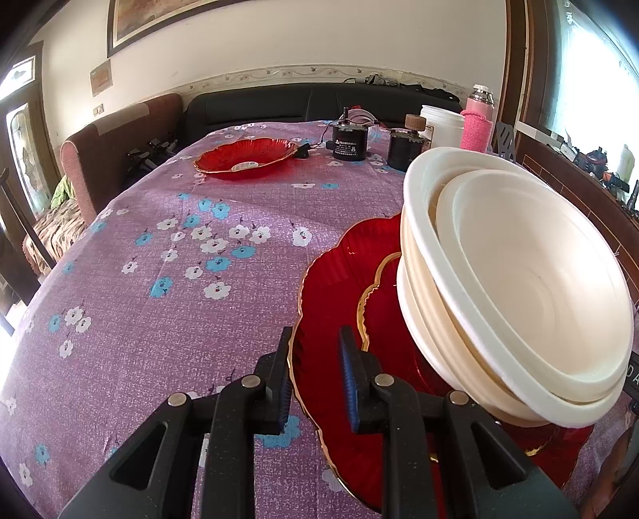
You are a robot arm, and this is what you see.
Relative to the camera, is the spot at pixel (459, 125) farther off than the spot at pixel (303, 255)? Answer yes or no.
Yes
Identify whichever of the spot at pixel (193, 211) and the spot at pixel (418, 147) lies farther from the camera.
The spot at pixel (418, 147)
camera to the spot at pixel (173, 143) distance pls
1197 mm
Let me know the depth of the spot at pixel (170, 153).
1123 mm
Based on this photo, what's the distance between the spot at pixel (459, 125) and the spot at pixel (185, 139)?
1606 mm
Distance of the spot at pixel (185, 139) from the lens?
1286 mm
